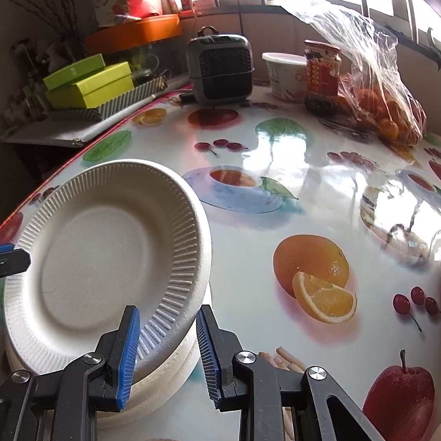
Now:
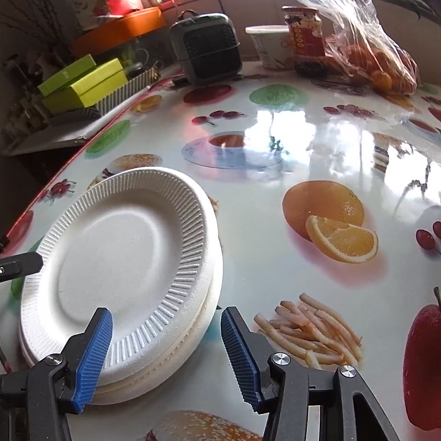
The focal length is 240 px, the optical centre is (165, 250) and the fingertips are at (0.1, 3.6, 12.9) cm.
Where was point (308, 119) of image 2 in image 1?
[310, 163]
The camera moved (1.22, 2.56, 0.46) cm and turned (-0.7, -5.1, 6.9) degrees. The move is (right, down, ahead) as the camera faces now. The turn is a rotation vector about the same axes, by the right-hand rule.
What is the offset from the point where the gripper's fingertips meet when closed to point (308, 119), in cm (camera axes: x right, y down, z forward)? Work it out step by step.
Match in image 1: (310, 163)
Lens distortion: too large to triangulate
Depth by eye ~ 20.4 cm
Right of the camera ~ 16.2 cm
Down from the camera ~ -14.8 cm
Offset = (right, down, depth) - fingertips = (16.2, -14.8, 20.4) - (0.1, 3.6, 12.9) = (16.1, -18.4, 7.5) cm
If I closed now, would that point be between the fingertips? no
